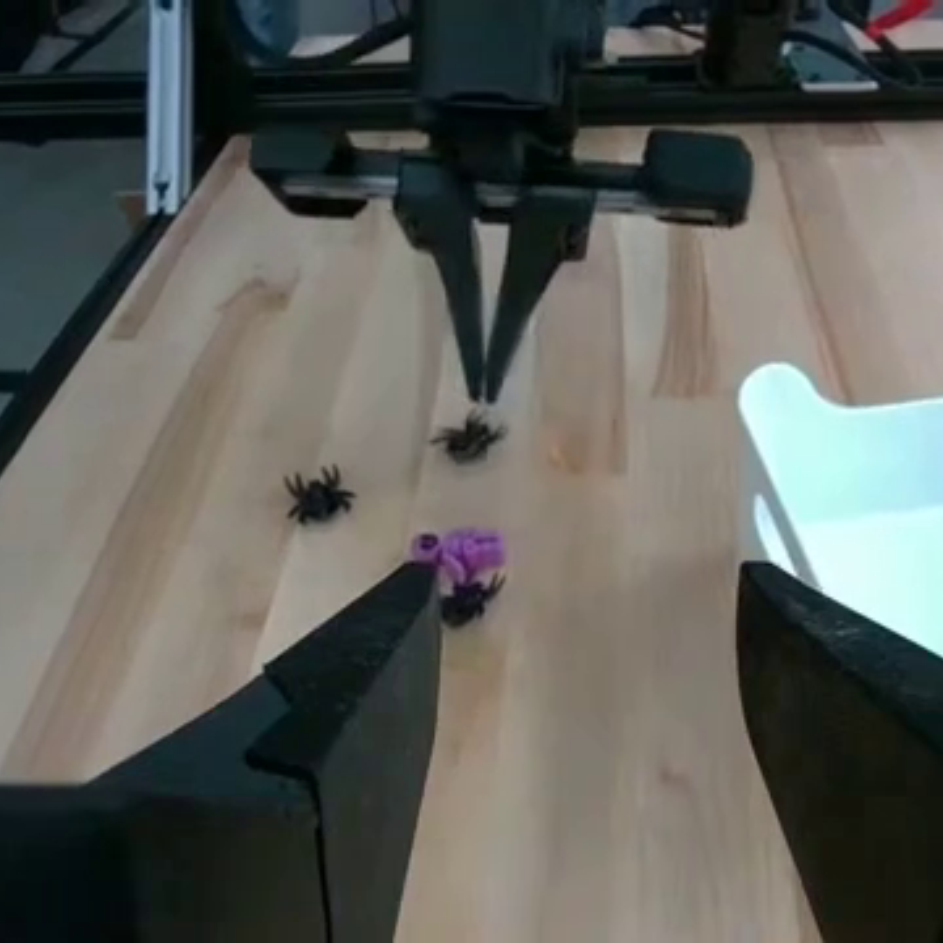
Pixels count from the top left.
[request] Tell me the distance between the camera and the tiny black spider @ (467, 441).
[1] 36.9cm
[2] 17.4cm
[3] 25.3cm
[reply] 1
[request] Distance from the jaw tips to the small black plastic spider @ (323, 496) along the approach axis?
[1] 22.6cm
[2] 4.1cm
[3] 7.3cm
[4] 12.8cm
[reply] 1
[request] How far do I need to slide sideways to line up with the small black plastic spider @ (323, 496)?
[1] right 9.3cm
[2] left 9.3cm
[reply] 2
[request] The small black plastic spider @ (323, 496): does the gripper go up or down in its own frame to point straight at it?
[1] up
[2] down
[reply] 2
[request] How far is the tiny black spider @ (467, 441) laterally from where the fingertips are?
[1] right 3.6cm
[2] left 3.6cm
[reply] 2
